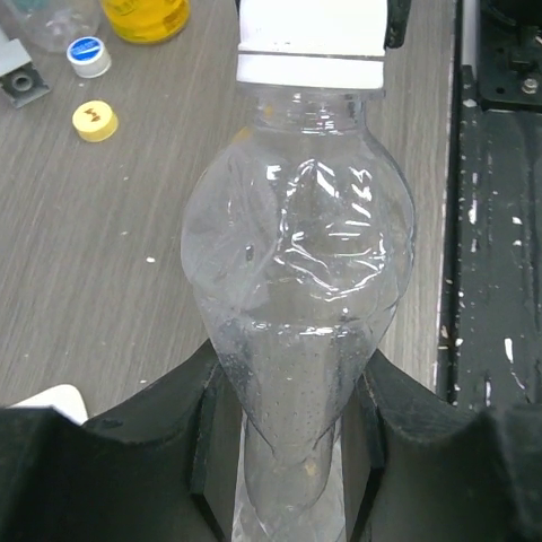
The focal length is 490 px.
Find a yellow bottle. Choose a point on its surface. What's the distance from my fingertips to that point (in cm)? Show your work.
Where the fingertips would meet: pixel (286, 332), depth ≈ 14.9 cm
Yellow bottle: pixel (148, 22), depth ≈ 38.1 cm
Forward = object depth − fingertip depth = 38.1 − 14.9 = 23.2 cm
Right of the fingertips ≈ -11.4 cm
Down from the fingertips ≈ -21.5 cm
Straight-line distance = √(forward² + right² + down²) = √(23.2² + (-11.4)² + (-21.5)²) = 33.6 cm
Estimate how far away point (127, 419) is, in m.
0.076
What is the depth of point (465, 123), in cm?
35.6
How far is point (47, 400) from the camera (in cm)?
28.9
